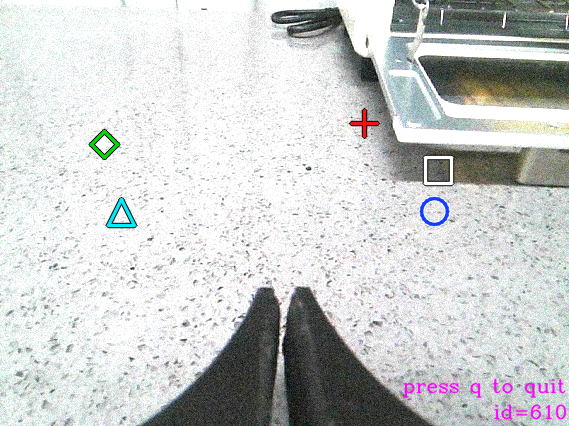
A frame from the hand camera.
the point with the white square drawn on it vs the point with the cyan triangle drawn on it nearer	The point with the cyan triangle drawn on it
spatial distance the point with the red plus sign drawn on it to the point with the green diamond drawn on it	18.1 centimetres
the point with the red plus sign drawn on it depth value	32.3 centimetres
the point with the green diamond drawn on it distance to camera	28.8 centimetres
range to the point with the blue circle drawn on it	23.5 centimetres
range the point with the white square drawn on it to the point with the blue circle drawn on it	4.4 centimetres
